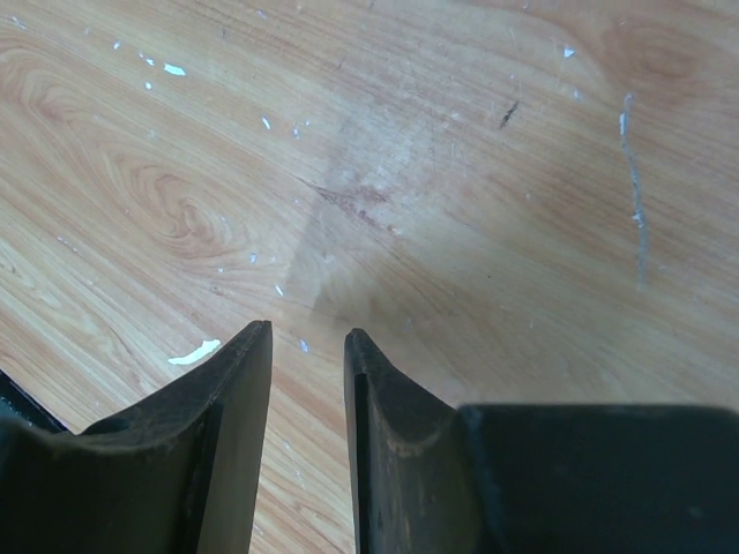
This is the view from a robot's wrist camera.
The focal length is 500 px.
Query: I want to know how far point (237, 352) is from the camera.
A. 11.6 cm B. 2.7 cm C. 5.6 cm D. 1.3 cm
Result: A
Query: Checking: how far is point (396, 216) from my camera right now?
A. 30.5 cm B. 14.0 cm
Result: B
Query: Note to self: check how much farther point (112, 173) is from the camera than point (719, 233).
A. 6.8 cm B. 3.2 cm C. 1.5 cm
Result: A
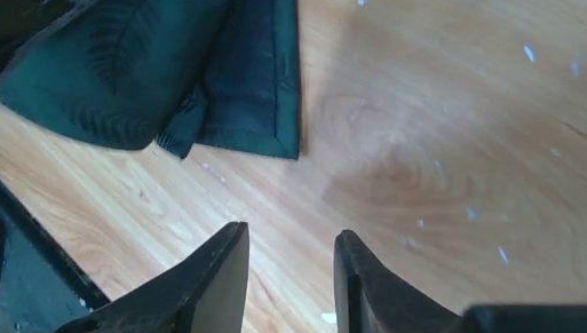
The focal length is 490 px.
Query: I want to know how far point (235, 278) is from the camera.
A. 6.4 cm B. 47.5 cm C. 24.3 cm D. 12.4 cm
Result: D
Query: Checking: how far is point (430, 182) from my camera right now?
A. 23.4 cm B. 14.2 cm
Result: B
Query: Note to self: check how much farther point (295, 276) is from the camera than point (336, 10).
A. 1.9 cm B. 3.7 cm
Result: B
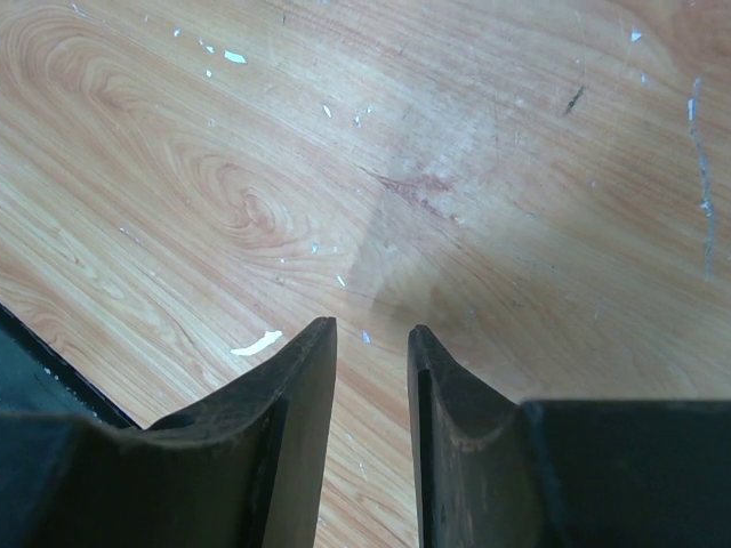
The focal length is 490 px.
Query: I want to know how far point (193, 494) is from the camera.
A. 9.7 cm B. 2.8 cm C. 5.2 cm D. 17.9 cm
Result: C
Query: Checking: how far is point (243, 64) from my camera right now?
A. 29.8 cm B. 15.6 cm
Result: B
